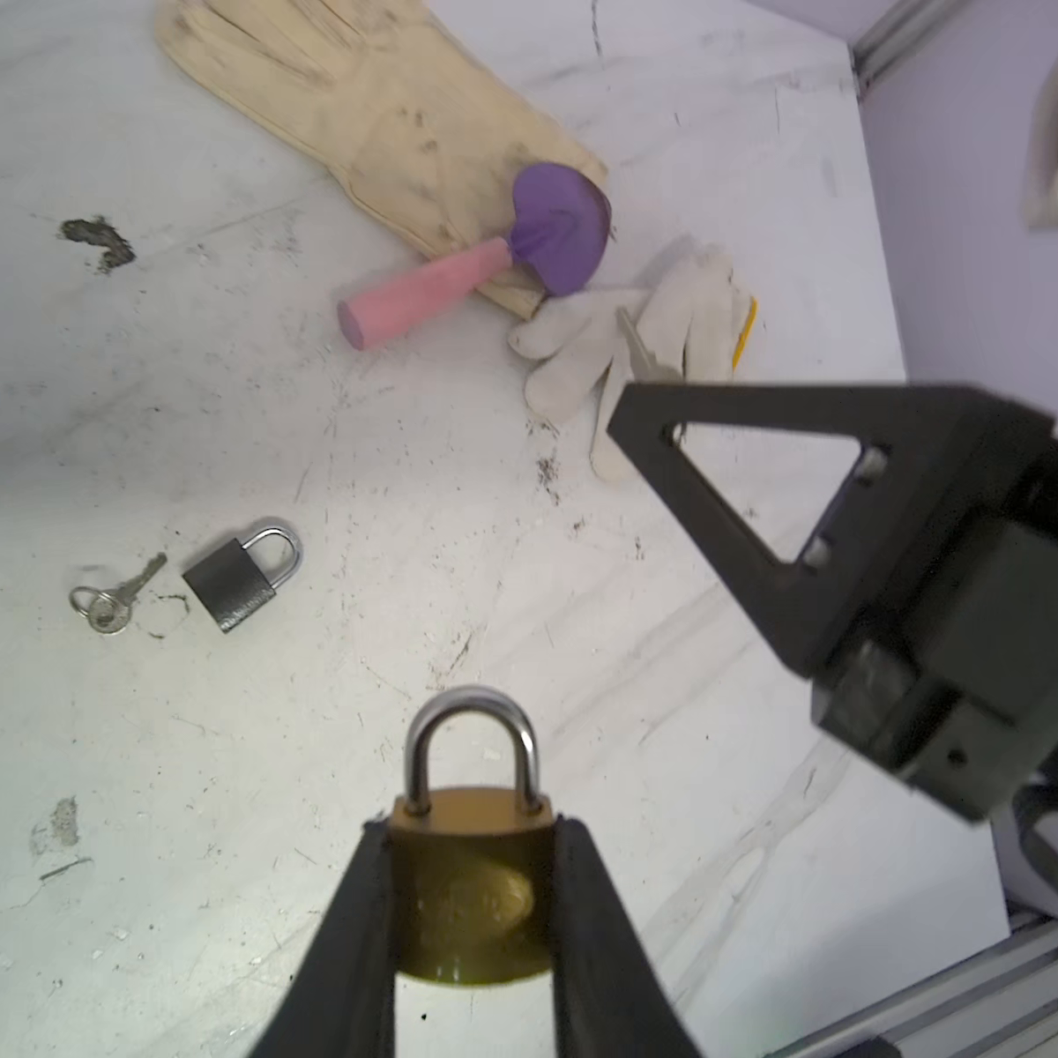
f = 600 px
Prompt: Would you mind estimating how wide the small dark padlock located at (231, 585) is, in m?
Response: 0.031

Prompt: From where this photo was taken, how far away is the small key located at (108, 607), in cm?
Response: 26.1

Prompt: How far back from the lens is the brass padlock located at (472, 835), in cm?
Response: 8.3

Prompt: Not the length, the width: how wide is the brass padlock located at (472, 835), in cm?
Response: 2.3

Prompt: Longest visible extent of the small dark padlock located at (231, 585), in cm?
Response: 5.1

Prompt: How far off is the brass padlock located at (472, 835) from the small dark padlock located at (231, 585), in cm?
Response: 22.0

